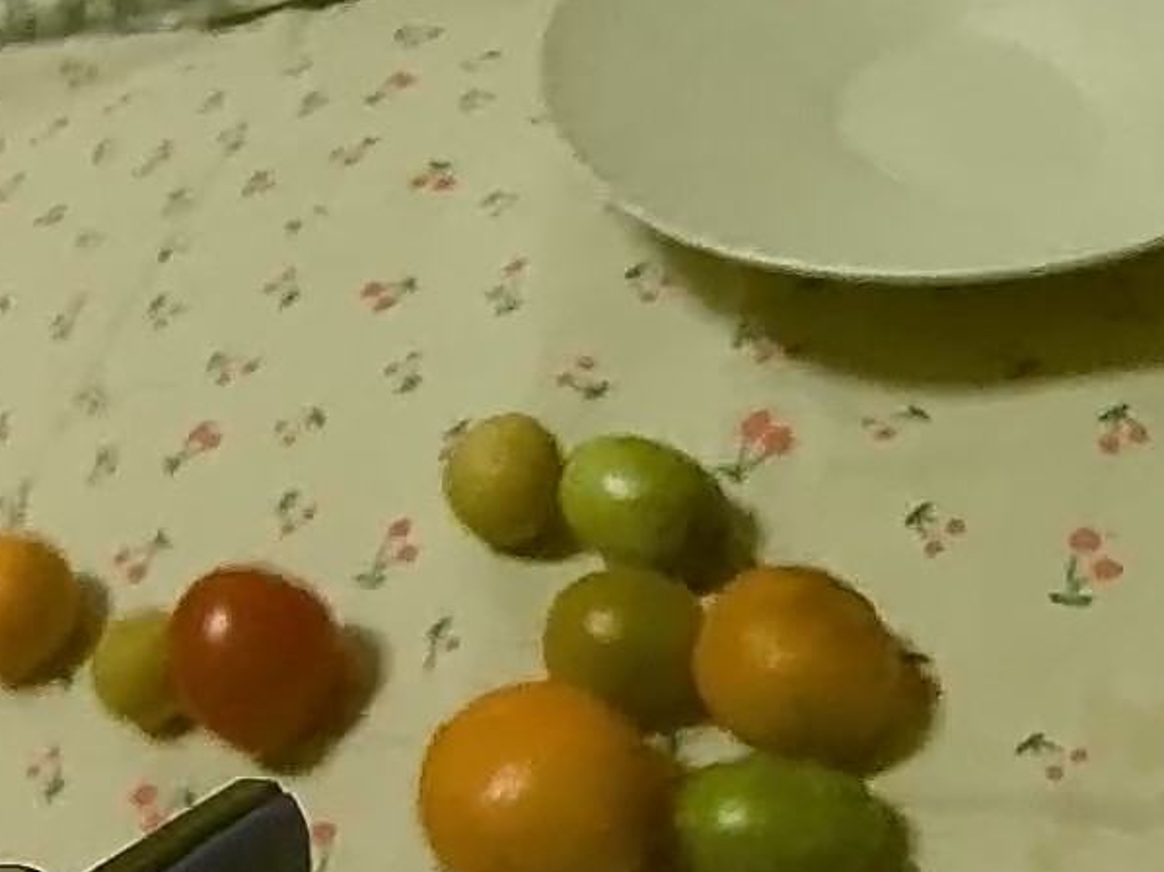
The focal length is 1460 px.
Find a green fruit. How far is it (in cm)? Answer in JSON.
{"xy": [775, 839], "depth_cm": 22.9}
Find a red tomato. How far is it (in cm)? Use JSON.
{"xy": [255, 672], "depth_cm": 26.9}
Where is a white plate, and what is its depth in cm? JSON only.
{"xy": [937, 47], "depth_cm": 39.4}
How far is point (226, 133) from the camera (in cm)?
45.3
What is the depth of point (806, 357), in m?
0.33
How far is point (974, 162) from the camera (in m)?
0.36
